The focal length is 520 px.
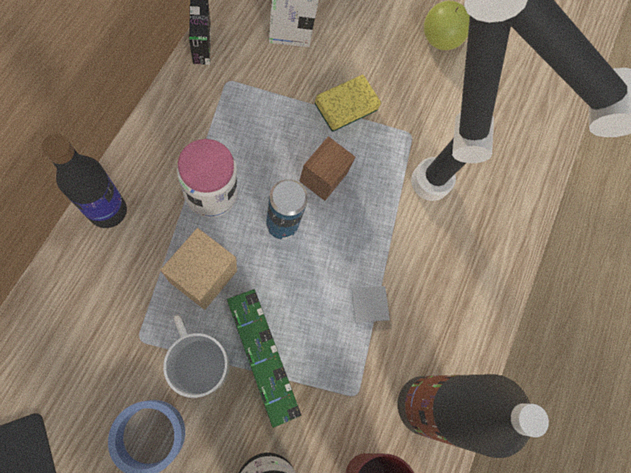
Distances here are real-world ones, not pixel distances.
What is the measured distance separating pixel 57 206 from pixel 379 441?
35.60 inches

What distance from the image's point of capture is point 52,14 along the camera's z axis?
0.88 m

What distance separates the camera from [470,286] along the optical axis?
85.3 centimetres

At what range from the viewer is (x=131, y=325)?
76.6cm

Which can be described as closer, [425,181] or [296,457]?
[296,457]

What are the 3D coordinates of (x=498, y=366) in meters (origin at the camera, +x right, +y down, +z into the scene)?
(0.292, 0.208, 0.823)

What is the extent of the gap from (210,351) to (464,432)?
382mm

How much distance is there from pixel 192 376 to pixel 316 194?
345 millimetres

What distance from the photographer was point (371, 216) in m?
0.86

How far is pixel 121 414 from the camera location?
2.258ft

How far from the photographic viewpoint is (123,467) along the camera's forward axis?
67.2 cm

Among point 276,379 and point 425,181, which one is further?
point 425,181

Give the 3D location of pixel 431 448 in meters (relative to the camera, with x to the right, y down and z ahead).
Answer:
(0.174, 0.319, 0.775)

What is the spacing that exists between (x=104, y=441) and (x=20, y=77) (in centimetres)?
61.5

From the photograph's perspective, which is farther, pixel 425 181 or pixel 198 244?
pixel 425 181

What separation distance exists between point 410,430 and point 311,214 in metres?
0.36

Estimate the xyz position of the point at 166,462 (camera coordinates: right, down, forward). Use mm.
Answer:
(-196, 298, 680)

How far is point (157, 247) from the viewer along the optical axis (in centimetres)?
80.2

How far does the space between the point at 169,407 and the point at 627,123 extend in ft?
2.18

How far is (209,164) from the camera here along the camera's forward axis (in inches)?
28.24

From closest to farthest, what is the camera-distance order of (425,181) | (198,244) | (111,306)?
(198,244)
(111,306)
(425,181)

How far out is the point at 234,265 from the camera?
74.7cm

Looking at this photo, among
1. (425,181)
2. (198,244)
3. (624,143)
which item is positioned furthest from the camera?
(624,143)
